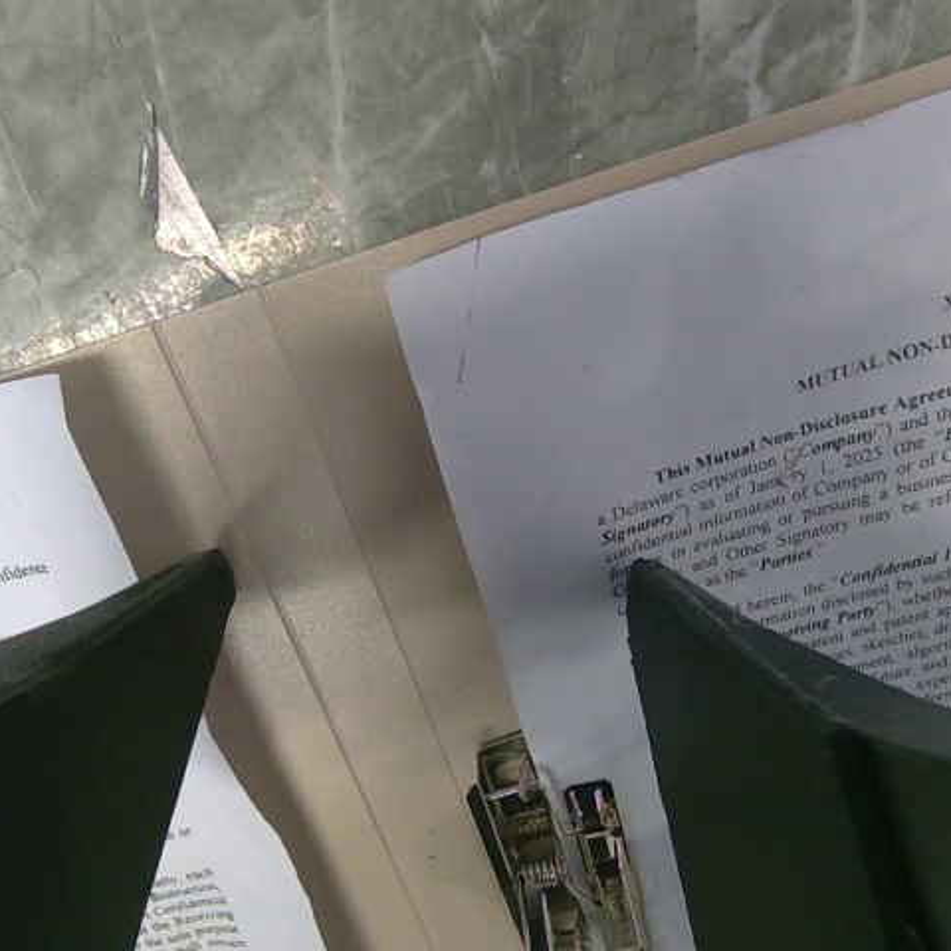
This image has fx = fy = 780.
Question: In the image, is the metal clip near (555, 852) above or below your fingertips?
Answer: Below

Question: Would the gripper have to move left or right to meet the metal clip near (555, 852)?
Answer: Right

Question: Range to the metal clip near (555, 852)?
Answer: 17.4 centimeters

